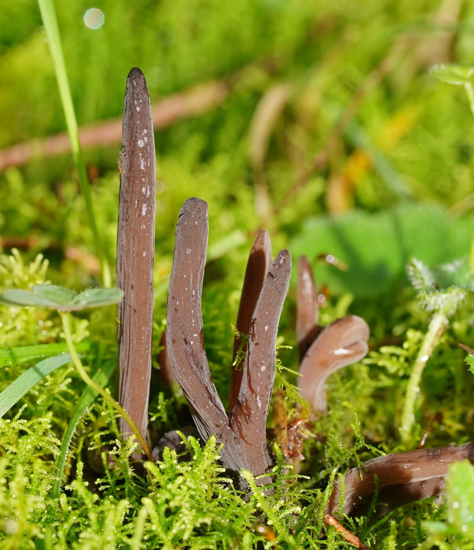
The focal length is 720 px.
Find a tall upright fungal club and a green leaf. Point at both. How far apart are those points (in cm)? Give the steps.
Tall upright fungal club: at (136, 252), depth ~ 10.2 cm
Green leaf: at (76, 417), depth ~ 11.1 cm
Offset across the image ~ 2.7 cm
Depth offset = 11.1 - 10.2 = 0.9 cm
Straight-line distance = sqrt(offset across the image**2 + depth offset**2) = sqrt(2.7**2 + 0.9**2) = 2.8 cm
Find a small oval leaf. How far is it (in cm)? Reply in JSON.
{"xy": [95, 298], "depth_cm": 9.3}
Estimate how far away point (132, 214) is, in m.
0.101
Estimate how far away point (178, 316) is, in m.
0.100
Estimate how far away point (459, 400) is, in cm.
13.3
